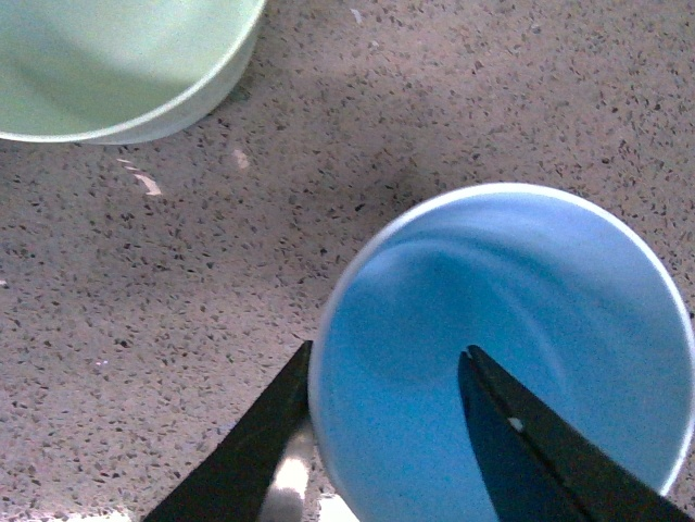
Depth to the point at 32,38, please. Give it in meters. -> 0.149
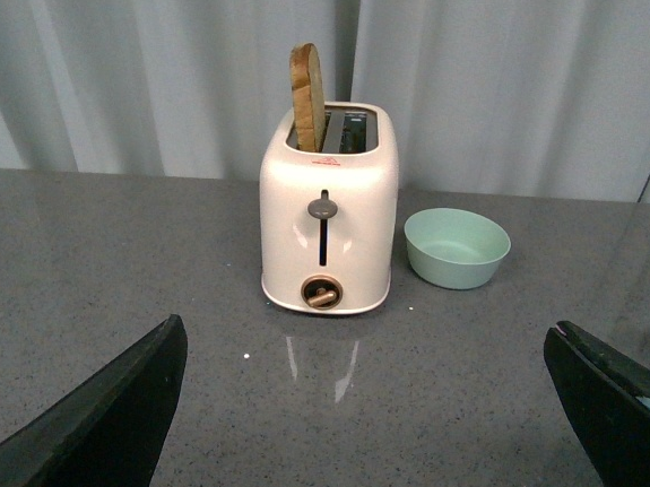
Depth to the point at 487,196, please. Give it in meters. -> 0.722
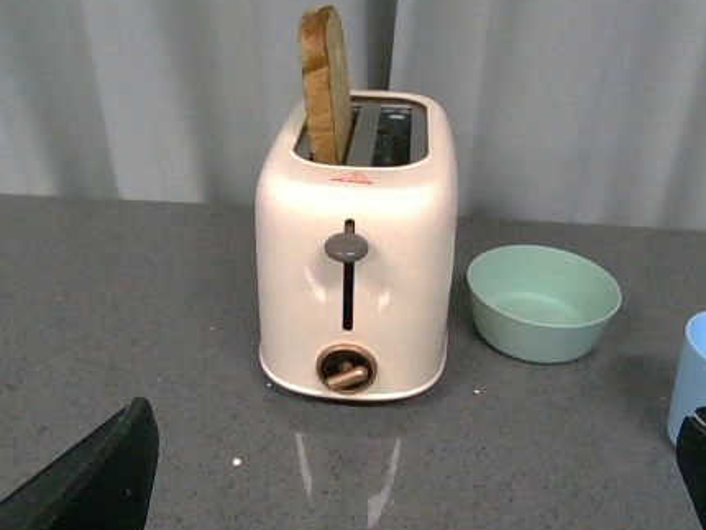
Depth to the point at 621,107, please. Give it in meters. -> 0.654
